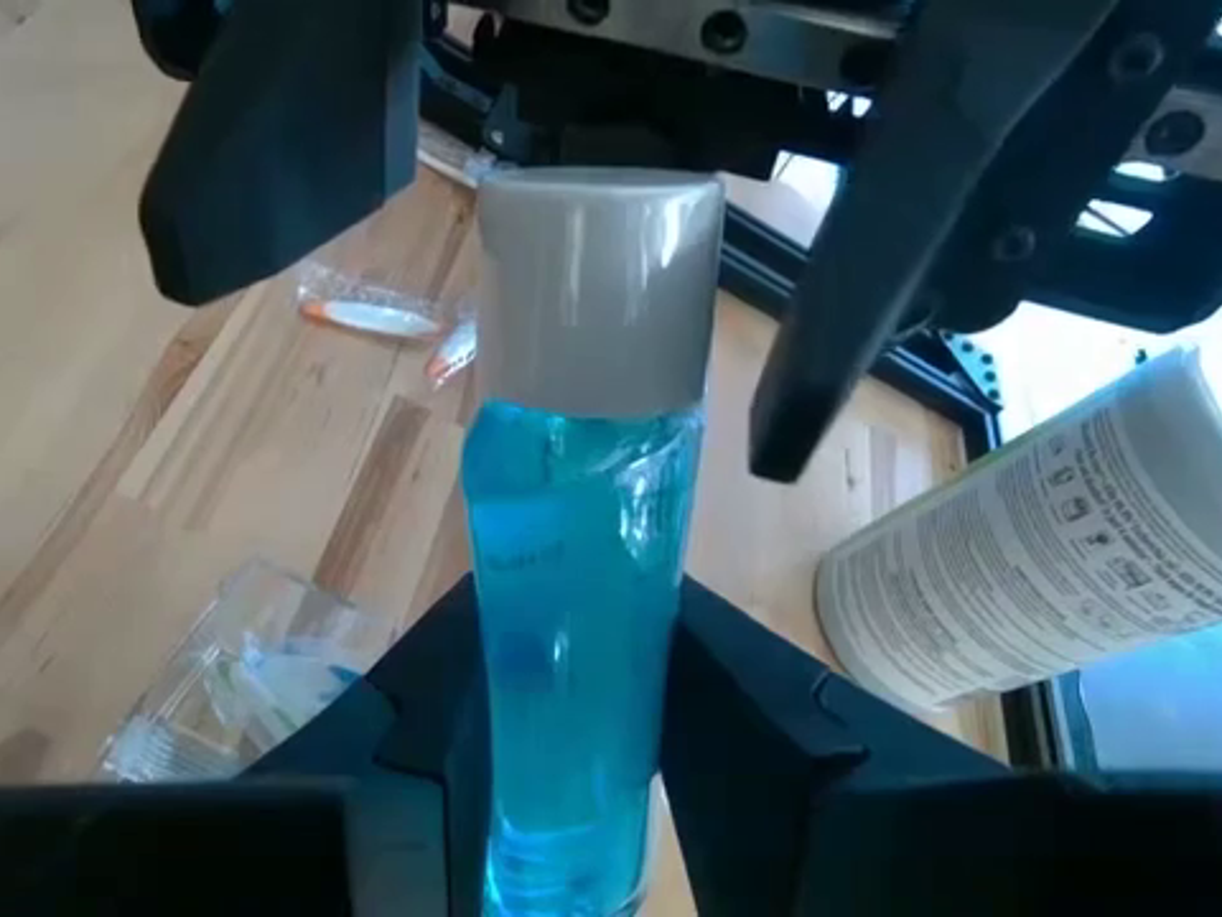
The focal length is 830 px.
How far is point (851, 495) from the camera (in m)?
0.53
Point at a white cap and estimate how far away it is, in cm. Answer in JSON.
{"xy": [599, 233], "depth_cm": 6.9}
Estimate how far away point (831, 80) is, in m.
0.12
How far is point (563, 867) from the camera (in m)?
0.09
